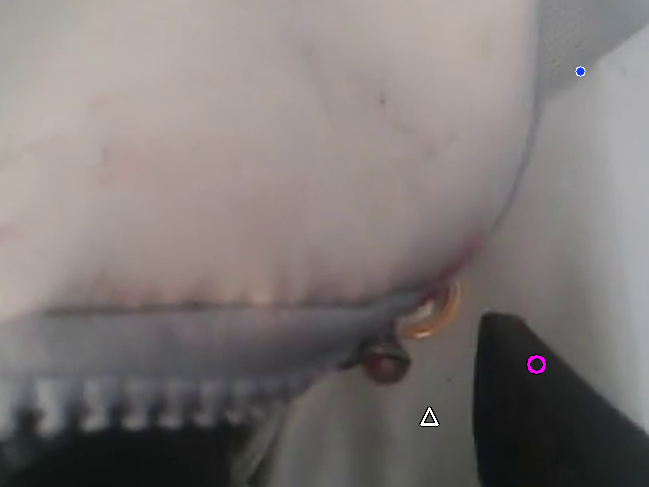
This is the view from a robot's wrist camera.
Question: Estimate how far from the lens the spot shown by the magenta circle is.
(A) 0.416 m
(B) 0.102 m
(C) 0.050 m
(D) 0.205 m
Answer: B

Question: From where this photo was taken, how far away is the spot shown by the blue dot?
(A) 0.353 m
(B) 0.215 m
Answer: B

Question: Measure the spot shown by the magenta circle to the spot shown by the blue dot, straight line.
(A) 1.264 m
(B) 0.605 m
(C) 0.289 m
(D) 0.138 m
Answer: D

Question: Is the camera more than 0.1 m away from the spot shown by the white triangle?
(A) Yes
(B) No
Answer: A

